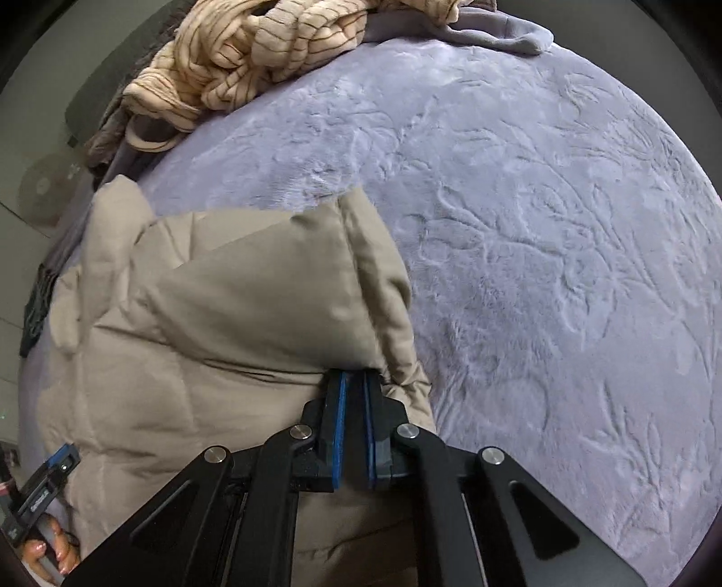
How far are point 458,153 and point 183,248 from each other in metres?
0.17

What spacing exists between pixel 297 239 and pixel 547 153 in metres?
0.15

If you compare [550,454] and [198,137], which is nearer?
[550,454]

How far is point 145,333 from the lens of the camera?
0.11 metres

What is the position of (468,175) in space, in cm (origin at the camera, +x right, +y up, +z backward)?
(6.1, 7.0, -12.6)

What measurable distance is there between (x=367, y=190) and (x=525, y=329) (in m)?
0.11

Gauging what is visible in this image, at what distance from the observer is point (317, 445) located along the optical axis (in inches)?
2.87

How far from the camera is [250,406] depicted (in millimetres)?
95

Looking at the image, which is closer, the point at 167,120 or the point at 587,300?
the point at 587,300

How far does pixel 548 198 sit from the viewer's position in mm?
106

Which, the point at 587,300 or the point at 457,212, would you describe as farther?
the point at 457,212

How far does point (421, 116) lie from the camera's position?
0.15 m

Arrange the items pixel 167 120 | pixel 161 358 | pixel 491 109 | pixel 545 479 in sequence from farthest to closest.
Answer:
pixel 167 120 → pixel 491 109 → pixel 161 358 → pixel 545 479

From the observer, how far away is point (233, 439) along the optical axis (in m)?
0.09

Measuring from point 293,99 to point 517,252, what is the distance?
26.2 cm

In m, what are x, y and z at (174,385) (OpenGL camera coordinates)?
(-0.078, -0.033, -0.098)

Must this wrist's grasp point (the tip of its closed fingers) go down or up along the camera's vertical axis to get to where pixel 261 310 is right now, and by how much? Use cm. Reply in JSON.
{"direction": "up", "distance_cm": 3.6}

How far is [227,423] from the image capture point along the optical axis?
0.09 metres

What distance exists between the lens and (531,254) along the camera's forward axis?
104mm

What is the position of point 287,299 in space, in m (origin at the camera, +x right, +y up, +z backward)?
(-0.024, 0.003, -0.097)

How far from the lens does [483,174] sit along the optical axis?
0.12 meters

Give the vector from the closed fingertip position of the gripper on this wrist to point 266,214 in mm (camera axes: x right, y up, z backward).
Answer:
(-53, 92, -23)

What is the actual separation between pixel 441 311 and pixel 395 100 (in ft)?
0.56

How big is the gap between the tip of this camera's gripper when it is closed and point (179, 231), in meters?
0.15

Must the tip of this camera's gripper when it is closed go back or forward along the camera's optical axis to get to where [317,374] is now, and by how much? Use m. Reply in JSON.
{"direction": "back", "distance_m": 0.022}

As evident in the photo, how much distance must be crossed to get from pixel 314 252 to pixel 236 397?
63 millimetres

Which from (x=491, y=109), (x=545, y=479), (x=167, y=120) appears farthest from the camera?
(x=167, y=120)
